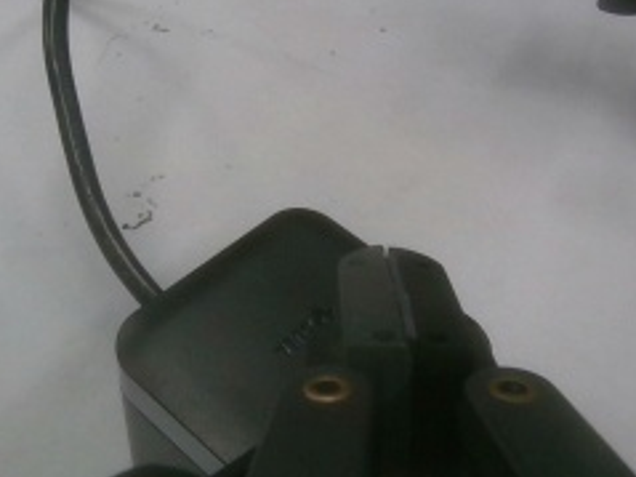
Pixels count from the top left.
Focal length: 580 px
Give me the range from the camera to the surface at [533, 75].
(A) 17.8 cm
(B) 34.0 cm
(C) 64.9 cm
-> (B)
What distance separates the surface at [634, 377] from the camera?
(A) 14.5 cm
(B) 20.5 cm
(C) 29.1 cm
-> (B)
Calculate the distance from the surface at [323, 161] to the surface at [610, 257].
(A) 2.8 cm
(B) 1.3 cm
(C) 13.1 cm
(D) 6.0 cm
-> (C)
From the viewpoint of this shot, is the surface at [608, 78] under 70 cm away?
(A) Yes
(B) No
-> (A)
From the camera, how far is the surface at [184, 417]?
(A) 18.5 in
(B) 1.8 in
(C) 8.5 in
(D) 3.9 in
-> (D)
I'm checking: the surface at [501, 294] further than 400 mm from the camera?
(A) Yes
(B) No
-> (B)
